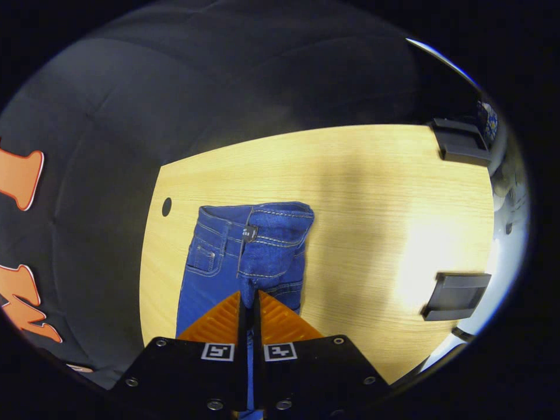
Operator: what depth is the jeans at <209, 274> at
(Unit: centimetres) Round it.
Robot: around 26 cm
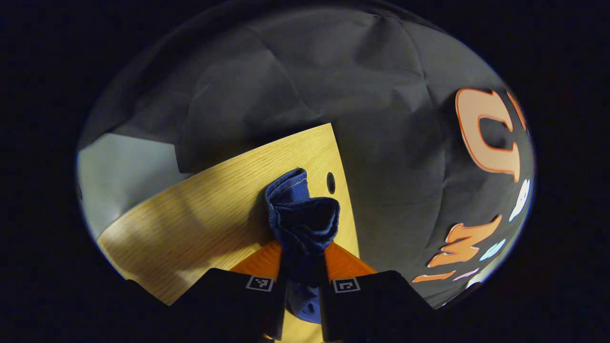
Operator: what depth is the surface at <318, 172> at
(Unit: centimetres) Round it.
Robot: around 30 cm
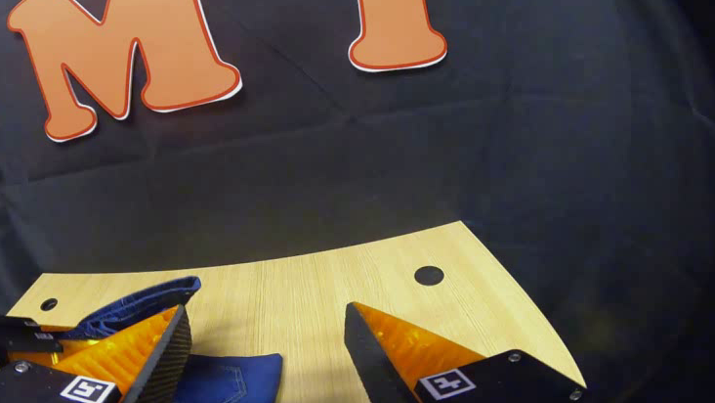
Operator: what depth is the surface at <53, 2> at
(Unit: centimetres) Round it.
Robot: around 22 cm
